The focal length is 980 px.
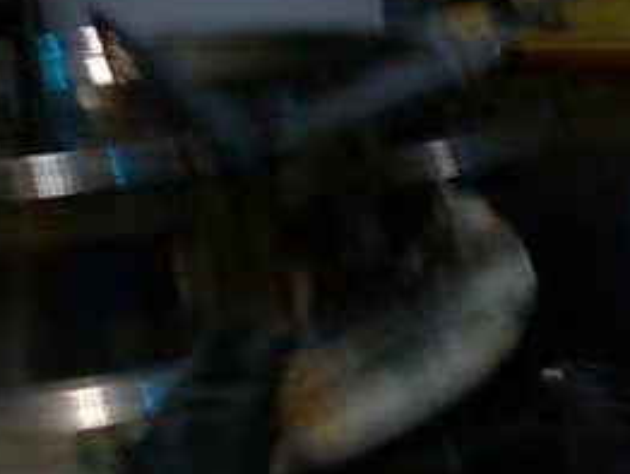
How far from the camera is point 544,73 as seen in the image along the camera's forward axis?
0.491 metres

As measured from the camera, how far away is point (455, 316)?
0.648 feet

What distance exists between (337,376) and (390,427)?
0.014m

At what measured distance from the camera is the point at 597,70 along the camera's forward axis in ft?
1.592

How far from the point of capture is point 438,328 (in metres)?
0.193

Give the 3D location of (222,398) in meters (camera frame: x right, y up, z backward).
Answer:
(-0.009, -0.015, -0.094)

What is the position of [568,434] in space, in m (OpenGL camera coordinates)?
(0.026, -0.020, -0.100)

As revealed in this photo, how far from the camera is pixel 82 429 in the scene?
16.0cm

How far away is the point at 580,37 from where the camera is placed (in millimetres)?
505

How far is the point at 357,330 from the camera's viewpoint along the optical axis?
188 millimetres

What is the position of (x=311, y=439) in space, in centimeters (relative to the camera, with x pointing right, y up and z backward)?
(0.0, -3.5, -17.3)

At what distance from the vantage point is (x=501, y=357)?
7.67 inches

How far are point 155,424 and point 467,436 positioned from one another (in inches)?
3.75

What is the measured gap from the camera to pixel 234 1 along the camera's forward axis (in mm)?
480
